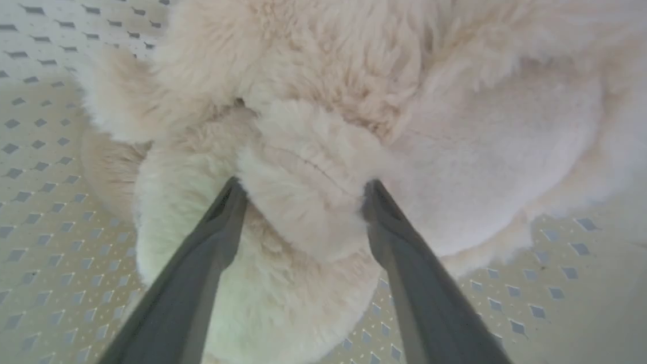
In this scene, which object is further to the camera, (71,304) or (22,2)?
(71,304)

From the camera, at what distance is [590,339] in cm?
12.6

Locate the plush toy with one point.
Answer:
(313, 155)

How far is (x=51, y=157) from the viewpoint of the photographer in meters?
0.149

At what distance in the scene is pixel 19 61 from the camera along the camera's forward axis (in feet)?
0.368

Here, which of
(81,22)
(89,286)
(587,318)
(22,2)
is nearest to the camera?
(22,2)

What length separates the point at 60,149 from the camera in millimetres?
153

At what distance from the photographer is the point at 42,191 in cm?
14.3

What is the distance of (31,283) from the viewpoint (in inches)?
5.10

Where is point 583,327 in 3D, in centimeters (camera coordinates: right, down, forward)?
(12.0, 6.7, 13.1)

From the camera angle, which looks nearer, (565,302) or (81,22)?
(81,22)

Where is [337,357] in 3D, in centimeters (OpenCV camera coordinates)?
(0.8, 10.5, 17.2)

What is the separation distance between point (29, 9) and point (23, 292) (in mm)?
130

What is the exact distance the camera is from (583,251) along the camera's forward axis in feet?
0.475

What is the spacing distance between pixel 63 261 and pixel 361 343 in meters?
0.176

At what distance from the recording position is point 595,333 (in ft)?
0.415

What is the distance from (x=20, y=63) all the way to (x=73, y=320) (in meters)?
0.133

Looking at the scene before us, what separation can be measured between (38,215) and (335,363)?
18.5 centimetres
